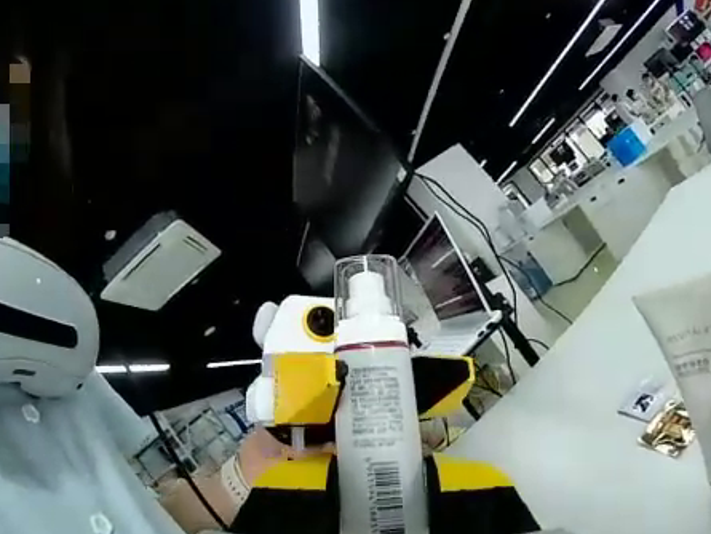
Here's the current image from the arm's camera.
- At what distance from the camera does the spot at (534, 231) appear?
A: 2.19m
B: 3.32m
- B: 3.32m
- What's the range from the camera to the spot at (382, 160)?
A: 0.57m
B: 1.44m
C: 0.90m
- A: 0.57m
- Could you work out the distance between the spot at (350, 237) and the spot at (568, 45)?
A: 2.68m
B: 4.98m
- B: 4.98m
